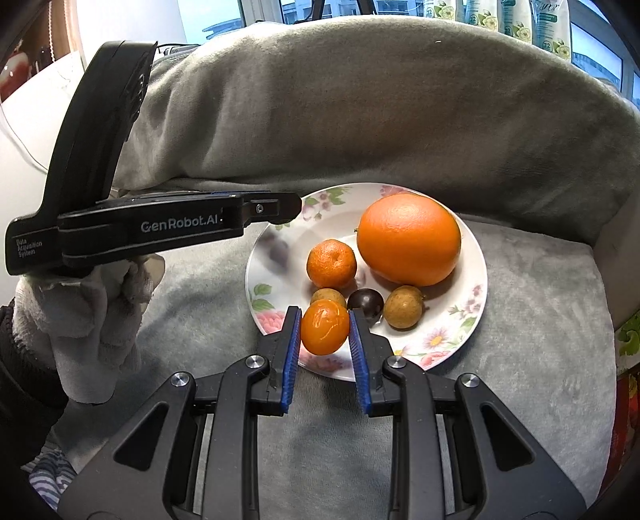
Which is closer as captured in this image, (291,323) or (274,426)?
(291,323)

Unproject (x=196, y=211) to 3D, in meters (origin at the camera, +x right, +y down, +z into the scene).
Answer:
(-0.046, -0.015, 0.081)

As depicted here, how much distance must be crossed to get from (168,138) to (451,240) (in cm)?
34.5

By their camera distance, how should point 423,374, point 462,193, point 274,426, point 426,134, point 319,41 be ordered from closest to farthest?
point 423,374 → point 274,426 → point 319,41 → point 426,134 → point 462,193

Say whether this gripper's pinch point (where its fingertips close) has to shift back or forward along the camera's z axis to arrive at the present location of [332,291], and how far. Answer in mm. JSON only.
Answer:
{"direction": "forward", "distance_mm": 36}

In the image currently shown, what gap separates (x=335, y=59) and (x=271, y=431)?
0.28 metres

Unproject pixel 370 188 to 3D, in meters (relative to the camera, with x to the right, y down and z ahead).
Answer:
(0.046, -0.062, 0.227)

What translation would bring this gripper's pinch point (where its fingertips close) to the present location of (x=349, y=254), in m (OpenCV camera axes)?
(0.018, -0.035, 0.044)

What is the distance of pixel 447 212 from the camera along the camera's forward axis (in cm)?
15.0

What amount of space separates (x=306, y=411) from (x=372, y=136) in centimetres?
23.1

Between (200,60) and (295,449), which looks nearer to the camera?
(295,449)

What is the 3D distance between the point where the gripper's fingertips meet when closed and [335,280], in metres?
0.05

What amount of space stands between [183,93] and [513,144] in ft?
1.16

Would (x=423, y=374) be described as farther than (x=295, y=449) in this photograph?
No

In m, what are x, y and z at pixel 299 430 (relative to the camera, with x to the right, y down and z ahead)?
(-0.014, 0.111, 0.124)

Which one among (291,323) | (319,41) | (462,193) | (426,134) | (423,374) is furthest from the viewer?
(462,193)

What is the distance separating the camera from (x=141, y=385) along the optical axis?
14.6cm

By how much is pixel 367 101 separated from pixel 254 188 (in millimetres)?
180

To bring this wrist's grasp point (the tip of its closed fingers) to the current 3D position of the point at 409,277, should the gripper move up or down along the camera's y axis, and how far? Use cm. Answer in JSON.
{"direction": "up", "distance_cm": 2.0}

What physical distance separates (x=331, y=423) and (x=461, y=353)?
3.89 inches

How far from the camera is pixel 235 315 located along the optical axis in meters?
0.19

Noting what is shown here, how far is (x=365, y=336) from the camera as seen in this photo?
0.10m

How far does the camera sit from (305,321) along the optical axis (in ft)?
0.40

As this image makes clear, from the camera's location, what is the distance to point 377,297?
6.33 inches

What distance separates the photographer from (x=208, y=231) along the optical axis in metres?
0.09

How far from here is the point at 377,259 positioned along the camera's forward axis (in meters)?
0.16

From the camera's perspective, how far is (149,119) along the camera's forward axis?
254 millimetres
